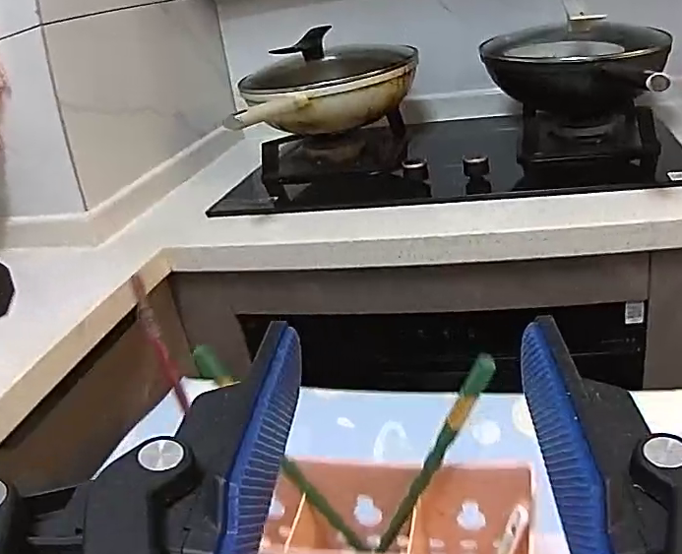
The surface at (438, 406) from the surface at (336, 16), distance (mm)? 953 mm
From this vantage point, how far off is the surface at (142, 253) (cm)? 86.4 cm
